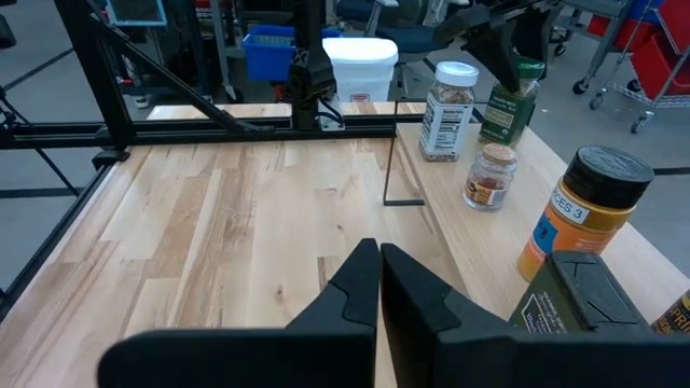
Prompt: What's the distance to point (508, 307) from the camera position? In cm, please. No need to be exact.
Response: roughly 27 cm

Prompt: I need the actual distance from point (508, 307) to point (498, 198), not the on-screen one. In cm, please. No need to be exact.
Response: roughly 12 cm

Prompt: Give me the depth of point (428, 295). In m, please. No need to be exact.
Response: roughly 0.07 m

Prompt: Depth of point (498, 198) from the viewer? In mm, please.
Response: roughly 346 mm

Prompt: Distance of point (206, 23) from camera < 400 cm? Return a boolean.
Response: true

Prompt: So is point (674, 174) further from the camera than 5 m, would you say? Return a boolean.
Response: false

